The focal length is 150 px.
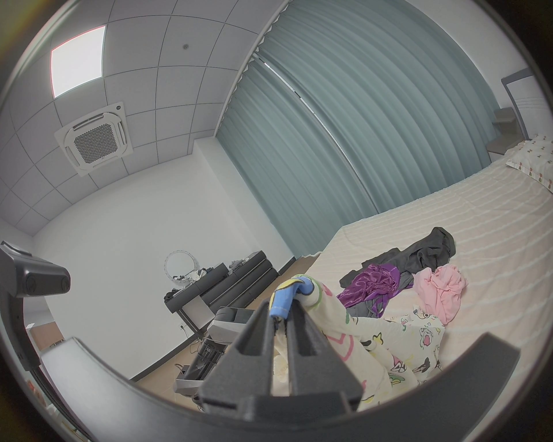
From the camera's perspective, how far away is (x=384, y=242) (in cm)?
75.7

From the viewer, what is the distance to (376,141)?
1.099 metres

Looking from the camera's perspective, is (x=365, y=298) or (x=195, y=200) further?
(x=195, y=200)

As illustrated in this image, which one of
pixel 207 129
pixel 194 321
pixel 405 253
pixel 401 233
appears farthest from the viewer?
pixel 207 129

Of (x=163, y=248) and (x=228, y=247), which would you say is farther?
(x=228, y=247)

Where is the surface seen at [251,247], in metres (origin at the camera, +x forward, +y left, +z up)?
(2.600, 0.439, -0.464)

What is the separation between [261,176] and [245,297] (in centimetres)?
187.7

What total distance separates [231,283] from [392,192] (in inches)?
90.38

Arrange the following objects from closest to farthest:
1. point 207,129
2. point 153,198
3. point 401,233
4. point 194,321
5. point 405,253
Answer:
point 405,253, point 401,233, point 194,321, point 153,198, point 207,129

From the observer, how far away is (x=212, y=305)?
178.9 centimetres

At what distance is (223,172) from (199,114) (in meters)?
1.069

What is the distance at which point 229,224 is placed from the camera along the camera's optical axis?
8.575 ft

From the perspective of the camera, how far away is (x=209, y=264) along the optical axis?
7.343 ft

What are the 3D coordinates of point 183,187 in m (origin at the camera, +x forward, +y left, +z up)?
(2.372, 1.677, 0.605)

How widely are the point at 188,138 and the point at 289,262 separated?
114.16 inches

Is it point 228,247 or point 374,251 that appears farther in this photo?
point 228,247

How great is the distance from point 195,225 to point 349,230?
228.0 cm

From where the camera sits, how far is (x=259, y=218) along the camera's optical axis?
258.7 centimetres

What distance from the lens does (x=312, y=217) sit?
2.032 m

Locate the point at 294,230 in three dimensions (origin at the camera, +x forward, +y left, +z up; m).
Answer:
(2.383, -0.293, -0.148)

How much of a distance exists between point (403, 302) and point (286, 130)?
1.905 metres

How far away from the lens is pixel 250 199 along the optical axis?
102.09 inches

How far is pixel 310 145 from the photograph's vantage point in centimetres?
155.4
